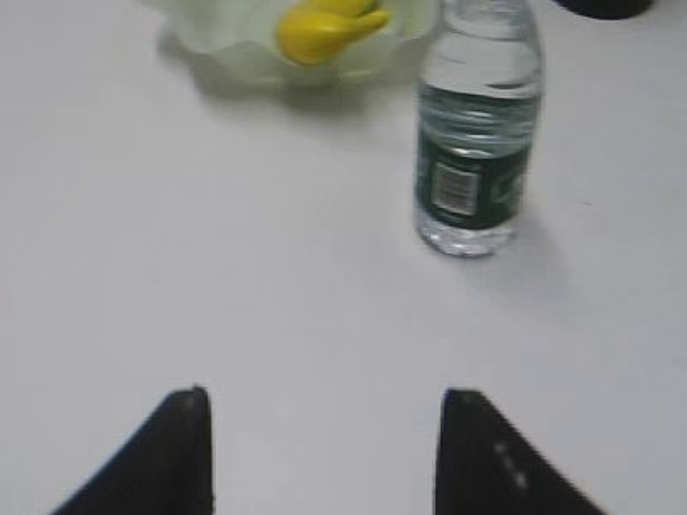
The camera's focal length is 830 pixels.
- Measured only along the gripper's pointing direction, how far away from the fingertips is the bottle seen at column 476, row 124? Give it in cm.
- Measured along the approach axis, the fingertips are short of the bottle seen at column 476, row 124 by 27.8 centimetres.
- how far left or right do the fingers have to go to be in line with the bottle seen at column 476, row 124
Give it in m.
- For the fingers to line up with the bottle seen at column 476, row 124, the hand should shift 0.075 metres to the right.
